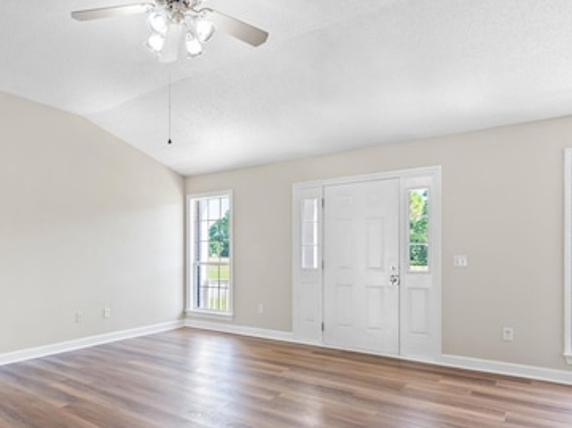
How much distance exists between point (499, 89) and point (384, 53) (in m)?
1.16

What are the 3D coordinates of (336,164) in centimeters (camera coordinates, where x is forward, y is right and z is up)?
(578, 61, 60)

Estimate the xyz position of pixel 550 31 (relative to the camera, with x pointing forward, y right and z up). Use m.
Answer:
(3.47, 1.81, 1.25)

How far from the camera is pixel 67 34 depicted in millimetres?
3399

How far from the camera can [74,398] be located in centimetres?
317

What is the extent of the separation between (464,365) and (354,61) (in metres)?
3.30

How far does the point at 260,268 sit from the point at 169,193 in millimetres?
1880

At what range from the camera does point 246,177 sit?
644 cm

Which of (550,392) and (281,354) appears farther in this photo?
(281,354)

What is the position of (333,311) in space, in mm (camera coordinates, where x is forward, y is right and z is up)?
(5590, 587, -1293)

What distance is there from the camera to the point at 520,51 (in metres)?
3.70

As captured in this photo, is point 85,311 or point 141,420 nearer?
point 141,420

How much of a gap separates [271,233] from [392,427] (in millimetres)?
3562

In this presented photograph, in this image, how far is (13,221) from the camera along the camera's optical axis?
428 cm

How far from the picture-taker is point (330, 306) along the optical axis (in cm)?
562

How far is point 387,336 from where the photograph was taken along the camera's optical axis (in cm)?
518

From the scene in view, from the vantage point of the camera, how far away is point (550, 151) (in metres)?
4.59

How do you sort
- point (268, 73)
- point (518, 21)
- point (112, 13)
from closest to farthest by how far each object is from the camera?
point (112, 13) → point (518, 21) → point (268, 73)

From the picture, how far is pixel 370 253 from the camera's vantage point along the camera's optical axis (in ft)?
17.8

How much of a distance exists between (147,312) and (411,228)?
377 cm

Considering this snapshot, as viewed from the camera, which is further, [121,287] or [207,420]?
[121,287]

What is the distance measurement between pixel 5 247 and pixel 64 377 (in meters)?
1.60

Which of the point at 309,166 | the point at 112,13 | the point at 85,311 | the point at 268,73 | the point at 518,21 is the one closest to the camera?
the point at 112,13
